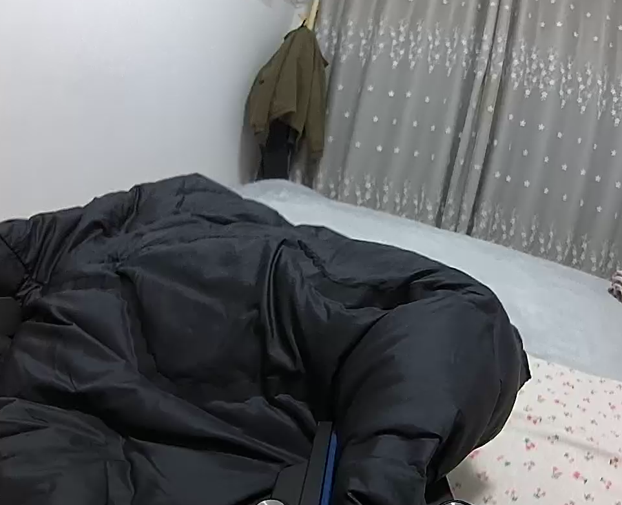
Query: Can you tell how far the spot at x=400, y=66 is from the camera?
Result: 2.37m
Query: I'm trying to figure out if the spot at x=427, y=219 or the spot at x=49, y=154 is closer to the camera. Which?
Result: the spot at x=49, y=154
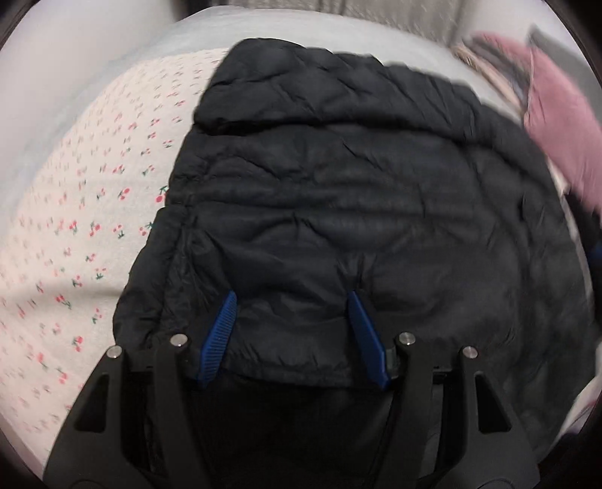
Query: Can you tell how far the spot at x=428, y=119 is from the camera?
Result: 0.19m
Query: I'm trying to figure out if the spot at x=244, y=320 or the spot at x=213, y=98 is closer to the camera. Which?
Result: the spot at x=244, y=320
